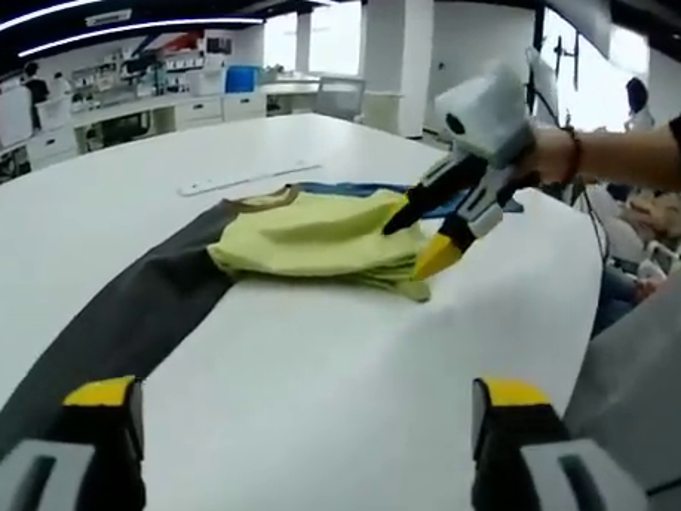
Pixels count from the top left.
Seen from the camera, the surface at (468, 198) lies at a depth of 26.4 centimetres.
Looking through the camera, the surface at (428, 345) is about 26.5 centimetres away.
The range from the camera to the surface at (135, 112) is 177.7 centimetres.
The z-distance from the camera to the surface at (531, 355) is 25.7 centimetres.
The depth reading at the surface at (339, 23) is 482.4 centimetres.
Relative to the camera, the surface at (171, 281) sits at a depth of 28.4 centimetres.
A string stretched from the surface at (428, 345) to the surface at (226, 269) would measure 20.9 centimetres.
